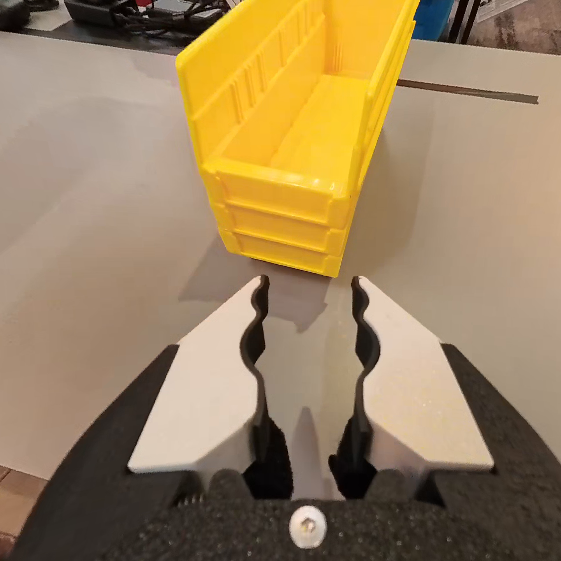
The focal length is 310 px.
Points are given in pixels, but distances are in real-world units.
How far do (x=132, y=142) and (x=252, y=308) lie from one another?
0.40m

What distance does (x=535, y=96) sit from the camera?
0.45 metres

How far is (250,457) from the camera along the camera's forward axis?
7.0 centimetres

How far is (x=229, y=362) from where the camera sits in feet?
0.28

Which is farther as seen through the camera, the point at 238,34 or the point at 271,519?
the point at 238,34

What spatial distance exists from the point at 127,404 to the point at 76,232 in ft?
1.04

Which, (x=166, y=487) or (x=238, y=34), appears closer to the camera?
(x=166, y=487)

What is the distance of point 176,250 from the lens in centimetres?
31.5

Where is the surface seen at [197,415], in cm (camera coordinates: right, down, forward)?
(-1.8, 3.1, 7.1)

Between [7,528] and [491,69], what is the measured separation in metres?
0.78

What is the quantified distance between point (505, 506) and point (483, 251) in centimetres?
29.2

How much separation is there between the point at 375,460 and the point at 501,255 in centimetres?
29.3

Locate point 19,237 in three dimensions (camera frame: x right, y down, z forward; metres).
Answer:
(-0.248, -0.038, 0.340)

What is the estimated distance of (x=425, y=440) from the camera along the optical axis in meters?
0.06

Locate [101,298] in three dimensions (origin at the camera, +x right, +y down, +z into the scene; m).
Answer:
(-0.151, 0.019, 0.287)

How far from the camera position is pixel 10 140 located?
0.44m

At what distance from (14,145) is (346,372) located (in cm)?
48.1

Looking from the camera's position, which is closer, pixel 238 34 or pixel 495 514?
pixel 495 514

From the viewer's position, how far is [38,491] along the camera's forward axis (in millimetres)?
208

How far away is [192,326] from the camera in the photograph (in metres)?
0.26

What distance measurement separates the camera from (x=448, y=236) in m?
0.30
